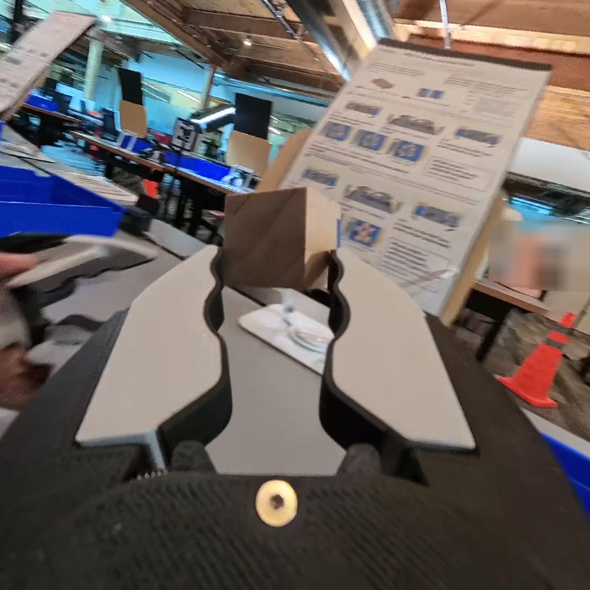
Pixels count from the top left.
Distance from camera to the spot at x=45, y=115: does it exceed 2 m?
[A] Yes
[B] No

[A]

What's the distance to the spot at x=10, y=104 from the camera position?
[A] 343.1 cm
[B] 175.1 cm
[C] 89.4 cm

[C]

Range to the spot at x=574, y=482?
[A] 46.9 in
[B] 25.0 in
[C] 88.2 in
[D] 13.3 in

[D]

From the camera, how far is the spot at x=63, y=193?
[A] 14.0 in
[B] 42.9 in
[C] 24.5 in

[C]

